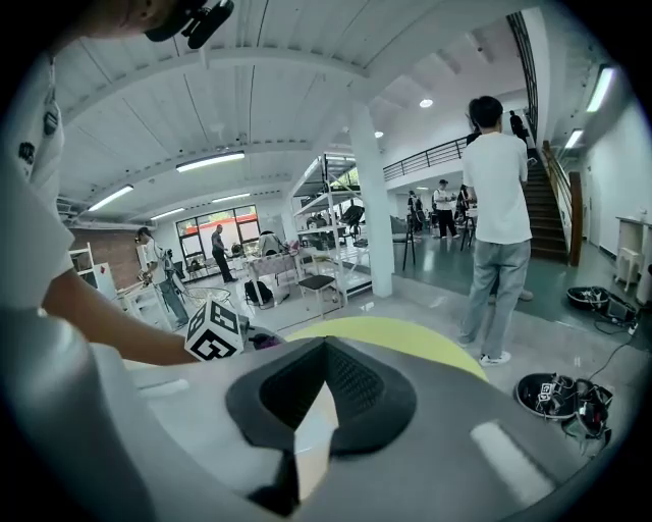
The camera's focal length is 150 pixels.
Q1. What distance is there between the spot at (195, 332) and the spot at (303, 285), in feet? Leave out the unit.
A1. 5.5

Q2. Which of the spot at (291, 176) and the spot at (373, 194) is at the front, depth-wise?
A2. spot at (373, 194)

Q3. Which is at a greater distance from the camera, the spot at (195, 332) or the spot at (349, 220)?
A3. spot at (349, 220)

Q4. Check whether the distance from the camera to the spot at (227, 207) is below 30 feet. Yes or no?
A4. yes

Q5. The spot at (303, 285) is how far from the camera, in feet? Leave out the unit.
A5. 6.0

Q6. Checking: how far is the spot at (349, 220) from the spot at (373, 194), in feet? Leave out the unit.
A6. 1.4

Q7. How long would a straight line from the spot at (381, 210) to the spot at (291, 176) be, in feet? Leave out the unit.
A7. 11.8

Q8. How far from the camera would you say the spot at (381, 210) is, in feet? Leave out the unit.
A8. 5.7

